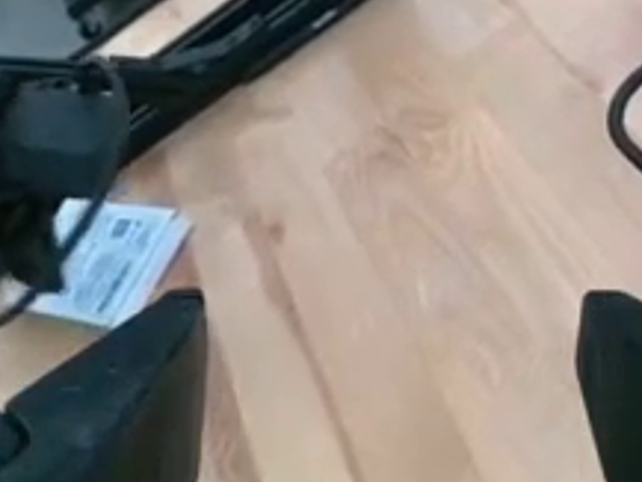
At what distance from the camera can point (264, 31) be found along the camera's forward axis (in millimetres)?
640

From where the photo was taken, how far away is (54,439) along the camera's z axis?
71mm

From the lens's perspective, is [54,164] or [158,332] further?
[54,164]

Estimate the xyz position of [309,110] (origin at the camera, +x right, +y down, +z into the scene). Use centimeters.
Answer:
(-0.8, -8.2, 59.7)

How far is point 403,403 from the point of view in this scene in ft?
1.430

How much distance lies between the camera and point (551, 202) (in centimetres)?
45.6

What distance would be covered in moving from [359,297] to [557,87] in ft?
0.491

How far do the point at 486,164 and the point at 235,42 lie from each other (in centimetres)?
22.8

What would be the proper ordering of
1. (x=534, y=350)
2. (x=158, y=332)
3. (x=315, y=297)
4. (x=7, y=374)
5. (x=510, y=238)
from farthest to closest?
(x=7, y=374) > (x=315, y=297) > (x=510, y=238) > (x=534, y=350) > (x=158, y=332)

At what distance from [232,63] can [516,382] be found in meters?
0.326

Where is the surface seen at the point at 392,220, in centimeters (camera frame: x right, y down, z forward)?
(3.7, -1.2, 50.5)

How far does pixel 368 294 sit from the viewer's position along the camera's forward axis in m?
0.484

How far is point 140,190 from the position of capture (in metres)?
0.644

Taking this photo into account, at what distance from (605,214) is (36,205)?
288 mm

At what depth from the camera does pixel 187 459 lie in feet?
0.316

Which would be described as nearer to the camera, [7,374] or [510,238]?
[510,238]

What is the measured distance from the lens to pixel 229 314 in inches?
20.83

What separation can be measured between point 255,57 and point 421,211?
20.6cm

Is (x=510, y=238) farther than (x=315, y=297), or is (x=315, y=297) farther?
(x=315, y=297)

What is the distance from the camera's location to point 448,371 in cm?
43.3

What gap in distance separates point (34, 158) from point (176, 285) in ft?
0.414

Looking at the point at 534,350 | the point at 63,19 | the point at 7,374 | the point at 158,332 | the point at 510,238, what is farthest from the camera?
the point at 63,19

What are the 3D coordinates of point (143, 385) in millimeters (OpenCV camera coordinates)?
(-15, 12, 80)
